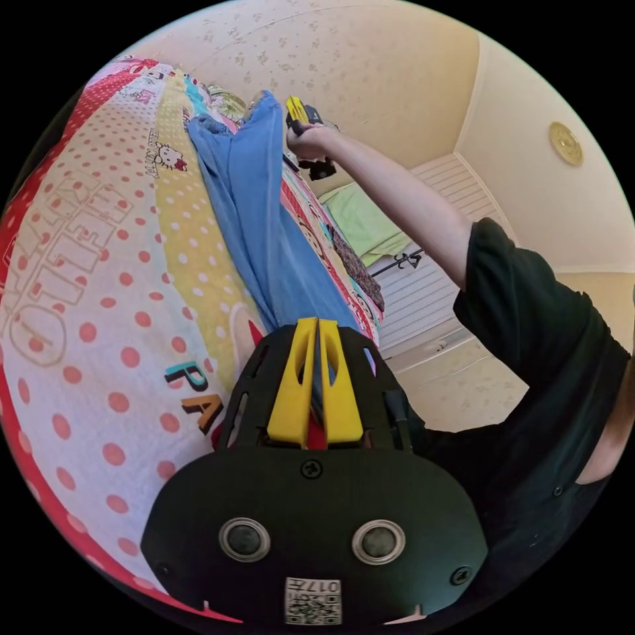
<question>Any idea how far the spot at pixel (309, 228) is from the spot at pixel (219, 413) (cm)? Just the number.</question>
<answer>62.4</answer>
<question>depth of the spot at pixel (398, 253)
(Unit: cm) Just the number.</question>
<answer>223.2</answer>
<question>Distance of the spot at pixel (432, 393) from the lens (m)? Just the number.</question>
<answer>1.174</answer>
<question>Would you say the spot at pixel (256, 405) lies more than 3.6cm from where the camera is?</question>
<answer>yes</answer>
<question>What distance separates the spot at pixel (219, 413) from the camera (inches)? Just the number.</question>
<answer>3.5</answer>
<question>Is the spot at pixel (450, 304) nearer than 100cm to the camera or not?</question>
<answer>no</answer>
